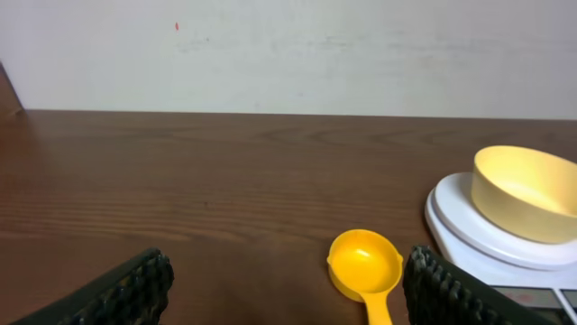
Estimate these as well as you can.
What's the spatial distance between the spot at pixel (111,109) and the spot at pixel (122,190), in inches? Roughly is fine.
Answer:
Roughly 12 in in a straight line.
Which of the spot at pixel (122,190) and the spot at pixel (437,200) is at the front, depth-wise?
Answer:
The spot at pixel (437,200) is in front.
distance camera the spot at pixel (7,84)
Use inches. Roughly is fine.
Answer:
22 in.
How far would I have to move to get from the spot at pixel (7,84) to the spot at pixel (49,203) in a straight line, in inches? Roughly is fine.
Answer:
About 15 in, straight-line.
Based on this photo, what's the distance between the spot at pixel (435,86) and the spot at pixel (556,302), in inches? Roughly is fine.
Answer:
My estimate is 18 in.
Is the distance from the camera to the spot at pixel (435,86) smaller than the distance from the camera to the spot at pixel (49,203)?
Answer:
No
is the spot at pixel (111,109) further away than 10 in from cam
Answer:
Yes
